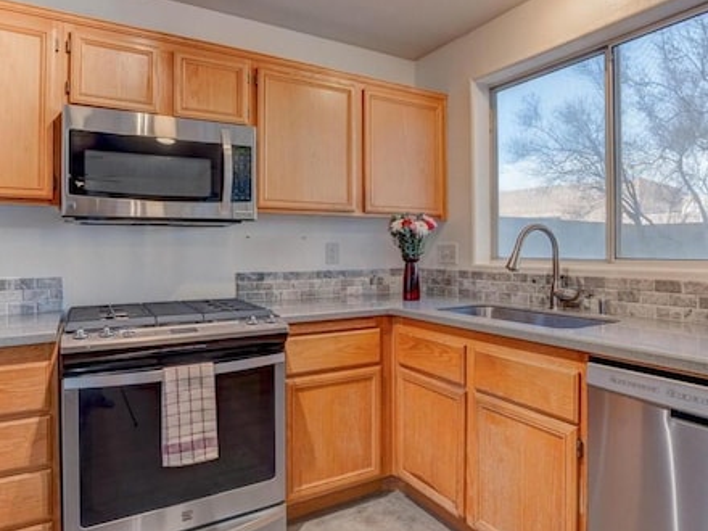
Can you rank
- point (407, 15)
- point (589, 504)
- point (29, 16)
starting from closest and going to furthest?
point (589, 504) < point (29, 16) < point (407, 15)

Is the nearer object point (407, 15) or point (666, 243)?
point (666, 243)

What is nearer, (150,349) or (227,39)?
(150,349)

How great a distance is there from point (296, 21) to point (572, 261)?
189 cm

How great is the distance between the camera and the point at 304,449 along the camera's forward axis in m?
2.24

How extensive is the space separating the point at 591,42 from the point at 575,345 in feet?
4.81

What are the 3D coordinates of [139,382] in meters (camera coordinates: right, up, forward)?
(-0.74, -0.40, 1.80)

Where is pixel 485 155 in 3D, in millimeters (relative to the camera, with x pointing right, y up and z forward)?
(756, 634, 2850)

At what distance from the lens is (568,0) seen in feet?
7.23

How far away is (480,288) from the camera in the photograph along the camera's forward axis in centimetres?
274

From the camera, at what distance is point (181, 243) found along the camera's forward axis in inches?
99.7

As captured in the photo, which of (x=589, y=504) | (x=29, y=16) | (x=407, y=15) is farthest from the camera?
(x=407, y=15)

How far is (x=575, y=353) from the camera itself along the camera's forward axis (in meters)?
1.58

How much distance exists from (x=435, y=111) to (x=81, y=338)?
2173 millimetres

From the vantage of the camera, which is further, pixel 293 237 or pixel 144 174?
pixel 293 237

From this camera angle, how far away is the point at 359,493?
246cm

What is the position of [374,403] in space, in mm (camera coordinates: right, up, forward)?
(100, -649, 2422)

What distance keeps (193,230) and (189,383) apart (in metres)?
0.94

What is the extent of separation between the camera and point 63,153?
1939mm

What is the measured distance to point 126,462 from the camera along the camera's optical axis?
71.7 inches

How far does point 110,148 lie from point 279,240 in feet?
3.28

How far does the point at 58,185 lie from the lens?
2028 mm

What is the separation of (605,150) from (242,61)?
68.4 inches
